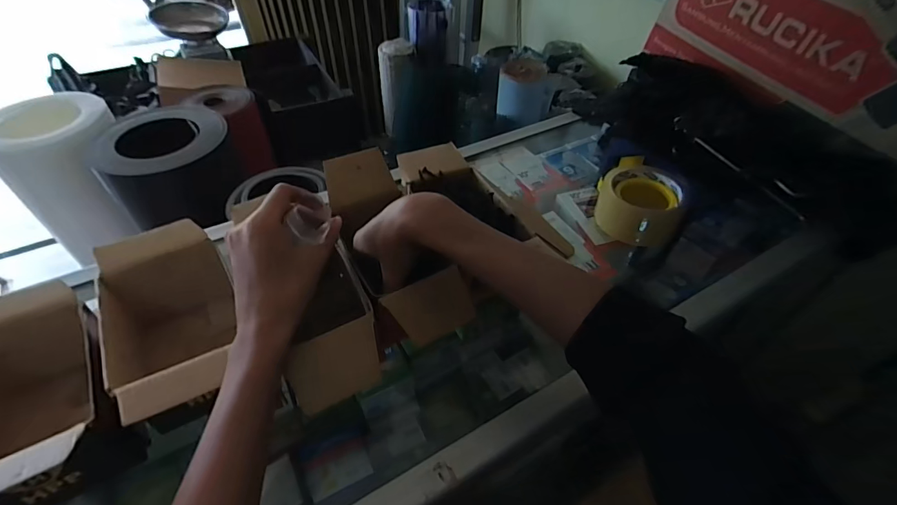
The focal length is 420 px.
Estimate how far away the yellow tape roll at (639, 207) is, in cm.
52.8
